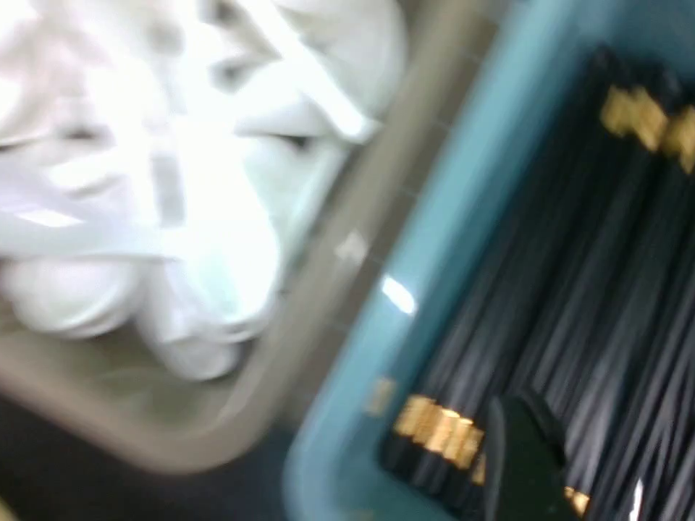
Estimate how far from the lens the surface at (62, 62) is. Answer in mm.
Approx. 288 mm
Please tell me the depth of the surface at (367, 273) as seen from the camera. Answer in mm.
Approx. 246 mm
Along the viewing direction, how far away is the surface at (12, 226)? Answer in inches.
Approx. 10.7 in
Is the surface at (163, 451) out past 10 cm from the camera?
Yep
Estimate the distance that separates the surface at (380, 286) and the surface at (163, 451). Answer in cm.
Approx. 9.6 cm
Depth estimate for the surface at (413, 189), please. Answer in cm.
Approx. 24.8 cm
